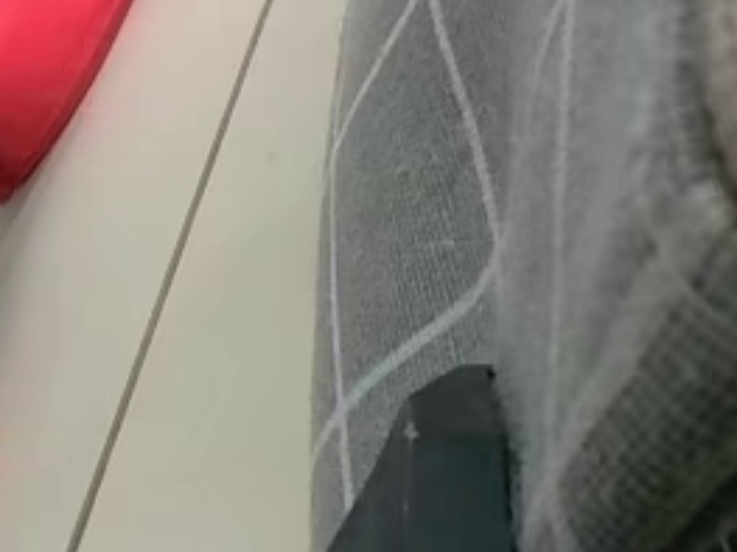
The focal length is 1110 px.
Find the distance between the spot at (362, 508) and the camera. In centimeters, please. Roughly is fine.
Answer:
7 cm.
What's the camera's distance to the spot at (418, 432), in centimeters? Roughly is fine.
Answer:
7 cm.
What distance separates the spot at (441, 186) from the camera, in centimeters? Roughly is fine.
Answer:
12 cm.
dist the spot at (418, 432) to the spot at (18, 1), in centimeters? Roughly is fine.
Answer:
39 cm.
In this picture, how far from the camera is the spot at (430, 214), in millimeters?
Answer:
120 mm.
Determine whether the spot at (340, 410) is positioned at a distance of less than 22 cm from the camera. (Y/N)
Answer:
Y.
